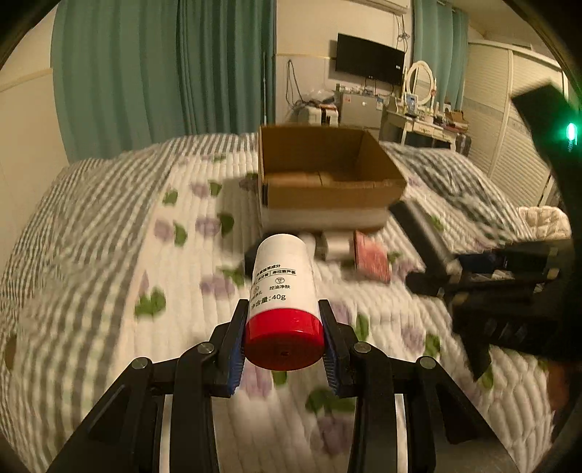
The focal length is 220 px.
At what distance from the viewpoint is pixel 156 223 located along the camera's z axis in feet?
0.889

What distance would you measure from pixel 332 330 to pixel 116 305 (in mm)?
177

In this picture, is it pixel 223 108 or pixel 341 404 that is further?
pixel 223 108

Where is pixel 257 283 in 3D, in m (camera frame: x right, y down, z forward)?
(-0.012, 0.016, 0.105)

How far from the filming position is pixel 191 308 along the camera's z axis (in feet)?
0.732

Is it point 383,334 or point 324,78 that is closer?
point 383,334

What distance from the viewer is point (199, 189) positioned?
0.388 metres

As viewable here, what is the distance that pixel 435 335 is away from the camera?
0.729ft

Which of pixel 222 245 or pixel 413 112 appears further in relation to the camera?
pixel 413 112

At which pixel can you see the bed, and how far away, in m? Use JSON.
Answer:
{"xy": [108, 254], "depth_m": 0.217}

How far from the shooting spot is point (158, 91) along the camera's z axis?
119.3 centimetres

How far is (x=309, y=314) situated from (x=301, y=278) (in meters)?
0.022

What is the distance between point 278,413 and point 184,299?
0.155 meters

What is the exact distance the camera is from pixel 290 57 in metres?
1.519

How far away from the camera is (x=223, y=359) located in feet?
0.232

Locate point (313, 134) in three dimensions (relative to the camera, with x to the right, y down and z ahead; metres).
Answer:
(0.060, -0.224, 0.393)

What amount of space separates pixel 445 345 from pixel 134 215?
465 mm

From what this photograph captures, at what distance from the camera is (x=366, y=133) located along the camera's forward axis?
39.0 centimetres
